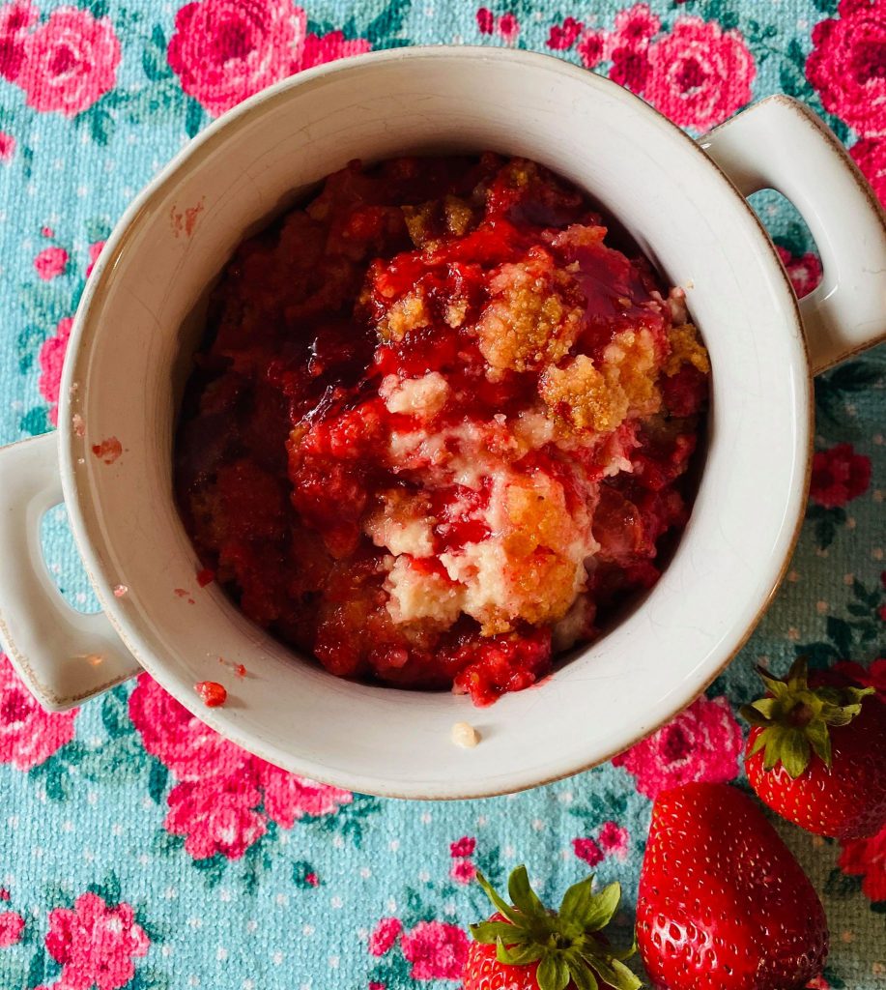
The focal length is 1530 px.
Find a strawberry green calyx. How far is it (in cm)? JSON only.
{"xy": [799, 718], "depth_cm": 28.6}
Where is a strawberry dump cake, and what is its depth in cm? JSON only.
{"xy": [441, 422], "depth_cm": 25.0}
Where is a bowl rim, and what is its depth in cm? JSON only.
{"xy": [88, 331], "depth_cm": 24.4}
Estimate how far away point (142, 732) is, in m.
0.30
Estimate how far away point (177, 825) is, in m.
0.30
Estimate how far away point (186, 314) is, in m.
0.26
